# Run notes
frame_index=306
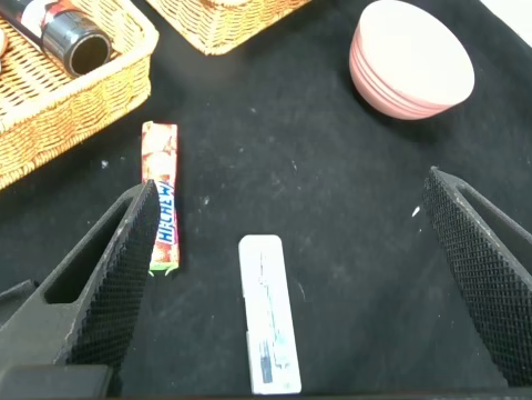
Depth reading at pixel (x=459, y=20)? approx. 0.58 meters
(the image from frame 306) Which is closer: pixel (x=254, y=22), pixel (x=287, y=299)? pixel (x=287, y=299)
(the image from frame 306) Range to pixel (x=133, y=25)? approx. 0.29 meters
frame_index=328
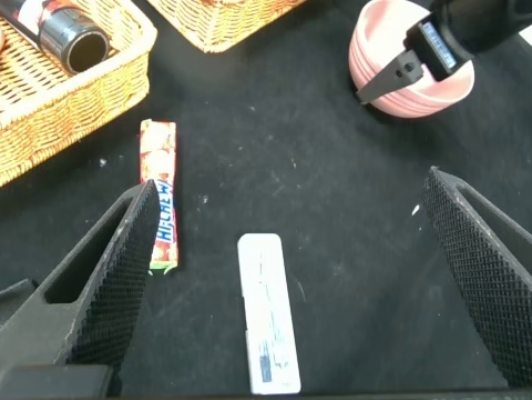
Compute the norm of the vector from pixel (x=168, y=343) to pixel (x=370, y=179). approx. 0.26 meters
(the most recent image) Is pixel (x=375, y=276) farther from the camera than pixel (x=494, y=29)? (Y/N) Y
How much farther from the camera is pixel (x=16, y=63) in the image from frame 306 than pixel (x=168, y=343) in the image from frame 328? 0.04 meters
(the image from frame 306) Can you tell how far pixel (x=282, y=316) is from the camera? approx. 0.28 meters
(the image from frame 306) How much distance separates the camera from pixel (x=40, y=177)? approx. 0.28 meters
